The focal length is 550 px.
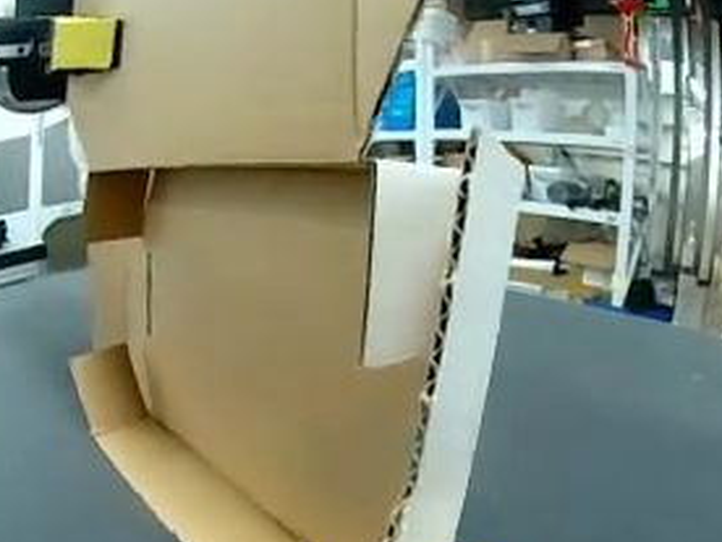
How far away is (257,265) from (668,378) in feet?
0.98

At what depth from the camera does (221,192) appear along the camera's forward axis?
21.3 centimetres

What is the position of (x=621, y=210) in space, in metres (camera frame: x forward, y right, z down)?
(2.344, 1.187, -0.314)

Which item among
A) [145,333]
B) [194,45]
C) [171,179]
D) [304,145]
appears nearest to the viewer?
[304,145]

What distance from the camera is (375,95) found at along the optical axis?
102mm

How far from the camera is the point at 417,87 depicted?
9.940 feet

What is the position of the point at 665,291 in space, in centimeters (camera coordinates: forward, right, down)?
(238.5, 146.7, 5.4)

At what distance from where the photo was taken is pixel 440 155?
309.2cm

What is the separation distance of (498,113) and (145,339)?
2.77 metres

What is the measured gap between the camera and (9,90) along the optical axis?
26.0 centimetres

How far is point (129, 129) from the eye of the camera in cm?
19.7

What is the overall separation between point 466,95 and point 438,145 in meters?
0.33

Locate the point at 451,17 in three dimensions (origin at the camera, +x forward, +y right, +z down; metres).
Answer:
(2.900, 0.488, -1.471)

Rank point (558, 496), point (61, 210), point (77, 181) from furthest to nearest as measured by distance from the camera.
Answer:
point (77, 181) → point (61, 210) → point (558, 496)

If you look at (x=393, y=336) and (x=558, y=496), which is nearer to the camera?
(x=393, y=336)

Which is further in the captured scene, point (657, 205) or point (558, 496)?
point (657, 205)

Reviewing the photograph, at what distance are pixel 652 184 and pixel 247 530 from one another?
277.3cm

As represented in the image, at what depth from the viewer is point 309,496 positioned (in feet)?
0.60

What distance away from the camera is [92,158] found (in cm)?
23.6

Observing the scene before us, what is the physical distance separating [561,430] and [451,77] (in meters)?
2.89

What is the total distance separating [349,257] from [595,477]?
16.0 centimetres

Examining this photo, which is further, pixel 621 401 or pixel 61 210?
pixel 61 210

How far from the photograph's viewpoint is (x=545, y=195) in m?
2.68
